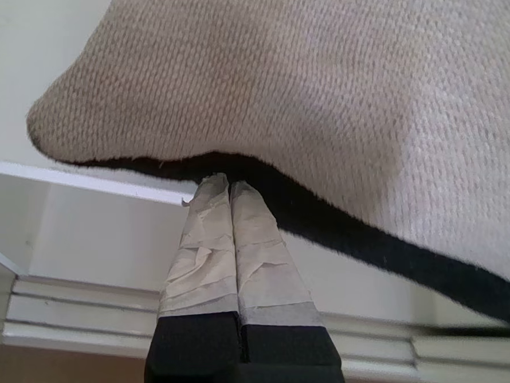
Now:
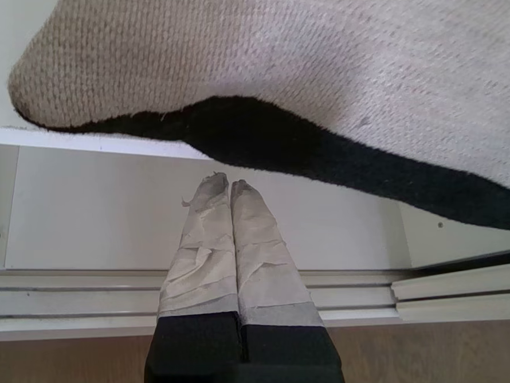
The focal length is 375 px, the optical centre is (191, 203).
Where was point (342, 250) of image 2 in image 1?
[364, 297]
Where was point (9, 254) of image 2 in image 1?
[34, 264]
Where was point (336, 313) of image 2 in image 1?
[354, 362]
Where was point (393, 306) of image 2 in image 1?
[413, 363]
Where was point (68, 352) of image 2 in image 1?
[77, 364]
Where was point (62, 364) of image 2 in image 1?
[69, 376]
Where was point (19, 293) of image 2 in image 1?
[37, 301]
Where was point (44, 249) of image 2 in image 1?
[67, 260]
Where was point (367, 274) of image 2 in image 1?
[388, 327]
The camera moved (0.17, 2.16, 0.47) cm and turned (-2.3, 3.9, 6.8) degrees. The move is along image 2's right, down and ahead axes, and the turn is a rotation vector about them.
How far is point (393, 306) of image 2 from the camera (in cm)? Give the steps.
In image 1: (413, 363)
Lens distortion: small
Corrected for the turn = (413, 363) rotated by (2.3, -3.9, -6.8) degrees = (392, 316)
Parallax in y = 316 − 306 = 10 px
Pixels from centre = 316 − 203 = 113 px
Depth = (focal length × move down − pixels from centre × move ahead) ÷ parallax = (375 × 2.16 − 113 × 0.47) ÷ 10 = (810 − 53.11) ÷ 10 = 756.89 ÷ 10 = 75.7 cm
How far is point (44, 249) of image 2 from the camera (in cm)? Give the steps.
In image 1: (67, 260)
Lens distortion: small
Corrected for the turn = (67, 260) rotated by (2.3, -3.9, -6.8) degrees = (46, 262)
Parallax in y = 262 − 249 = 13 px
Pixels from centre = 262 − 203 = 59 px
Depth = (focal length × move down − pixels from centre × move ahead) ÷ parallax = (375 × 2.16 − 59 × 0.47) ÷ 13 = (810 − 27.73) ÷ 13 = 782.27 ÷ 13 = 60.2 cm
